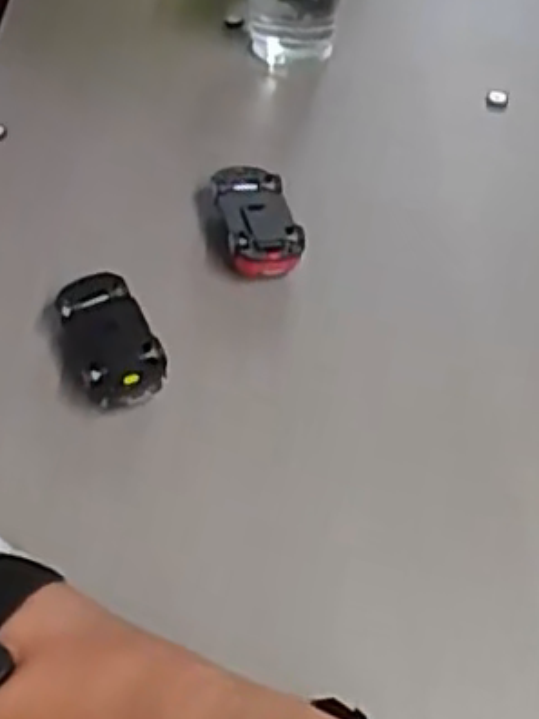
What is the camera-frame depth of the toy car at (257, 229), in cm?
45.6
